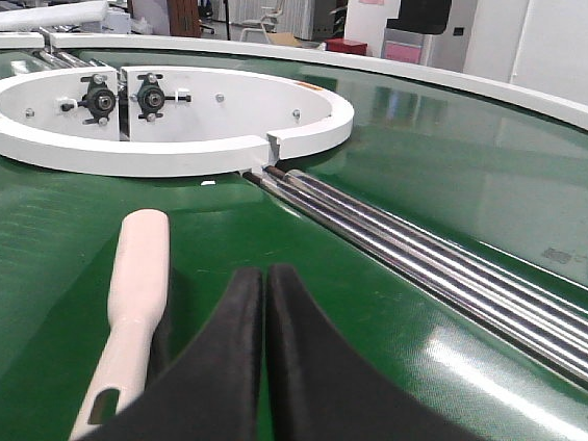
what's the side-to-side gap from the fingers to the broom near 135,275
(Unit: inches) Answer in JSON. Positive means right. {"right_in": -3.3}
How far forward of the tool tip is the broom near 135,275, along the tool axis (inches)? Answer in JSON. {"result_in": 7.9}
